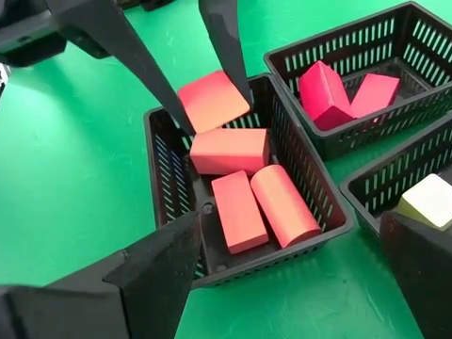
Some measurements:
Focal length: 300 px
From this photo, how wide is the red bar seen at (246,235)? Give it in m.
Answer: About 0.029 meters
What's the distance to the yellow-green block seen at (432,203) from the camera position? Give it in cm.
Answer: About 19.2 centimeters
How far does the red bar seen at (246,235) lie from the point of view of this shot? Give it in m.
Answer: About 0.213 meters
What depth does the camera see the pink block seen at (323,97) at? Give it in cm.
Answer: About 24.7 centimeters
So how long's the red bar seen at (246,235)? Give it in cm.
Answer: About 6.0 centimeters
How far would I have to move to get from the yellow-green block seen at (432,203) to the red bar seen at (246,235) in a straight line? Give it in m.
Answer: About 0.124 meters
